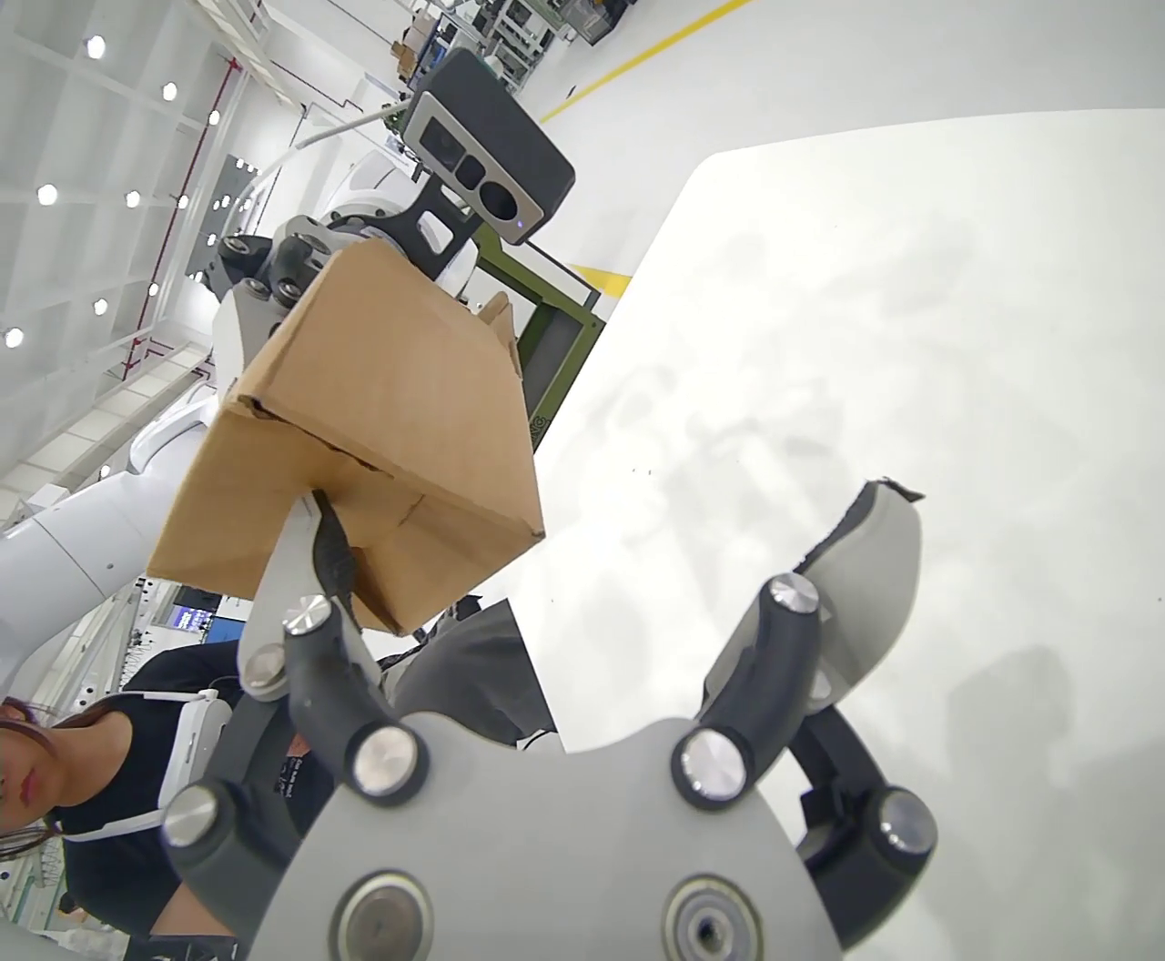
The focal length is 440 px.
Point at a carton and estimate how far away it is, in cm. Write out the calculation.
Location: (392, 410)
Opposite edges: (230, 390), (544, 532)
Size in the image = sqrt((544 - 230)^2 + (532 - 390)^2) = 345 px
Real size ≈ 8.7 cm
Distance from the camera = focal length * real size / size in the image = 440 * 8.7 / 345 = 11.1 cm
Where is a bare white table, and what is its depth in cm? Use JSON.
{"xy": [912, 319], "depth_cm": 26.7}
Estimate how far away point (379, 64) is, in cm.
392.9
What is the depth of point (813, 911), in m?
0.044
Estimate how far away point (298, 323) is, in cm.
10.8
